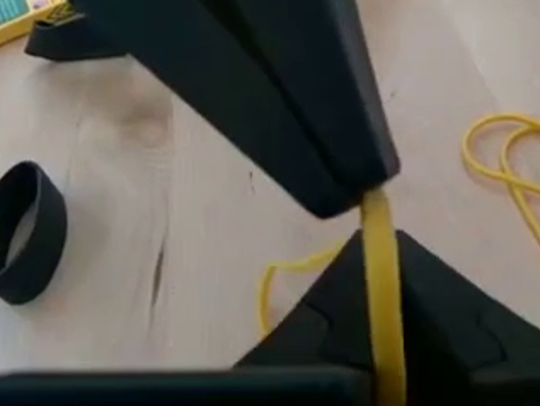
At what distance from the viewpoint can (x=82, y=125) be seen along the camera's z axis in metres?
0.27

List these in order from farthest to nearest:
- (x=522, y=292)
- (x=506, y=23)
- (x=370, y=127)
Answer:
(x=506, y=23)
(x=522, y=292)
(x=370, y=127)

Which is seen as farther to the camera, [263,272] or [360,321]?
[263,272]

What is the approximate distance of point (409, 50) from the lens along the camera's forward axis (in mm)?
257

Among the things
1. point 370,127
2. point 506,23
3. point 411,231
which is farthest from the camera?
point 506,23

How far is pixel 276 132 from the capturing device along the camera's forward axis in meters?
0.06

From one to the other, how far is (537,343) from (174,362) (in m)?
0.14

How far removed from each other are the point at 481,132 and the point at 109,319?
0.517ft

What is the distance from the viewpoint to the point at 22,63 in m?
0.32

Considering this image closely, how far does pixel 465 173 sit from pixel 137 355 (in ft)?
0.44

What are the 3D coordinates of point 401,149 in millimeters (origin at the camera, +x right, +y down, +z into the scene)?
(54, -22, 221)

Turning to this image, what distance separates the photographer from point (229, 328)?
0.19 metres

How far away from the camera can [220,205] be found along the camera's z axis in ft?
0.73

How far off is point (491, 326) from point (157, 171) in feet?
0.64

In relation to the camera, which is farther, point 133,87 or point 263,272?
point 133,87

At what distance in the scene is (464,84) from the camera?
0.24 metres

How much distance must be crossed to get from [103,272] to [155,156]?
0.06m

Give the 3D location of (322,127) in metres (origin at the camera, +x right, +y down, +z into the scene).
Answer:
(0.005, -0.008, 0.055)

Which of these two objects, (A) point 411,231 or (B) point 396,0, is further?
(B) point 396,0

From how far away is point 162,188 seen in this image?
0.24 metres

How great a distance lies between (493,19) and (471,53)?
0.096ft

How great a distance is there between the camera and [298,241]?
0.673ft

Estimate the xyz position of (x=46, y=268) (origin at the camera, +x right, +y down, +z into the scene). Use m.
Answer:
(-0.082, 0.024, 0.217)
